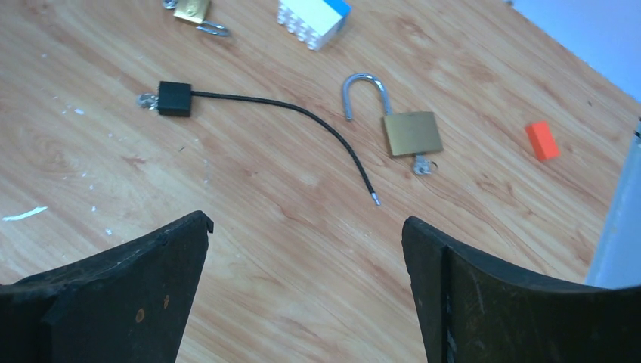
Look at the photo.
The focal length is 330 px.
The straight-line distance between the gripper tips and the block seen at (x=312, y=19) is 296mm.
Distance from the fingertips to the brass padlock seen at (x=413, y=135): 268mm.
